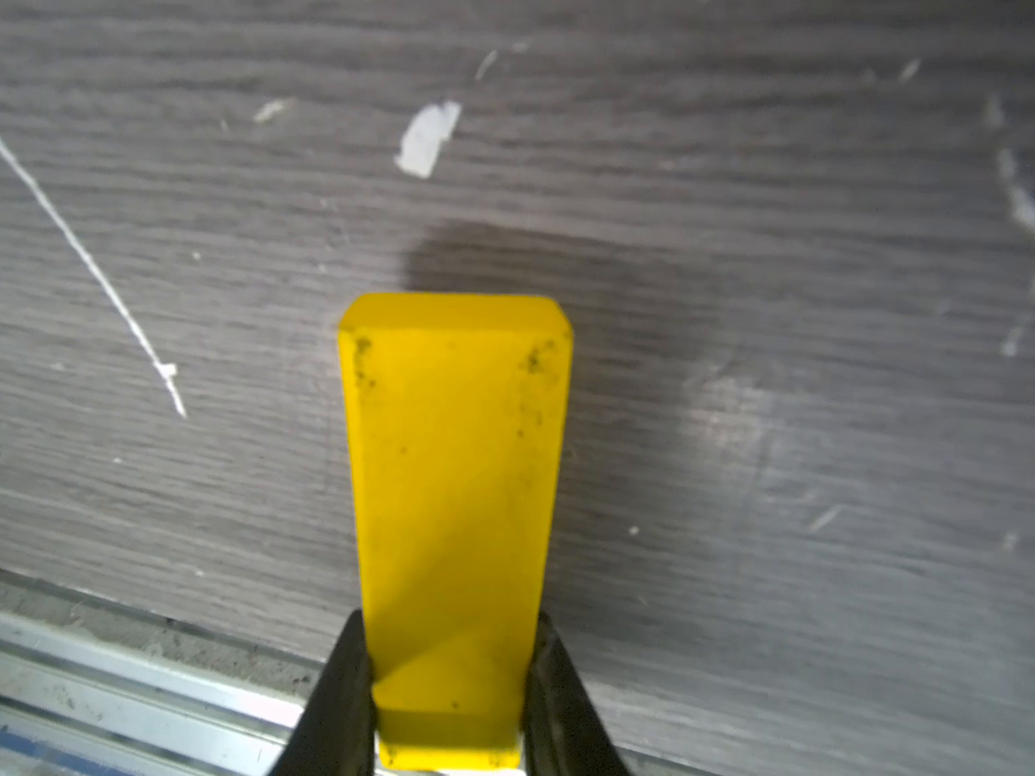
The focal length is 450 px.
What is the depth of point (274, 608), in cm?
11.1
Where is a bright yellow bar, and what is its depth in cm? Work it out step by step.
Pixel: (428, 565)
Edge pixels: (357, 531), (549, 531)
Span in pixels = 549 - 357 = 192 px
True span: about 2.9 cm
Depth = focal length * true span / span in pixels = 450 * 2.9 / 192 = 6.8 cm
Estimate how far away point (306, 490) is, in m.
0.095
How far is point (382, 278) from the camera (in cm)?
7.4
